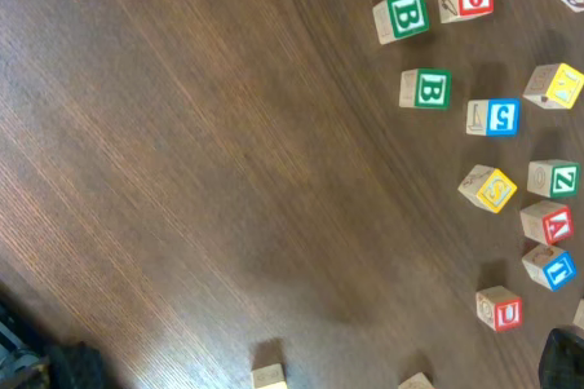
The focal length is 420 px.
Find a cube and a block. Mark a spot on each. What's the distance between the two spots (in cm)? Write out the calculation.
Cube: at (401, 13), depth: about 31.9 cm
Block: at (556, 83), depth: about 35.9 cm
Gap in the image plane: about 14.9 cm
Depth gap = 35.9 - 31.9 = 4.0 cm
Total distance = sqrt(gap in the image plane^2 + depth gap^2) = sqrt(14.9^2 + 4.0^2) = 15.4 cm
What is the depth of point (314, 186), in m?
0.367
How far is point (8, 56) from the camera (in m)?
0.298
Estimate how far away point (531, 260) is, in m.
0.422
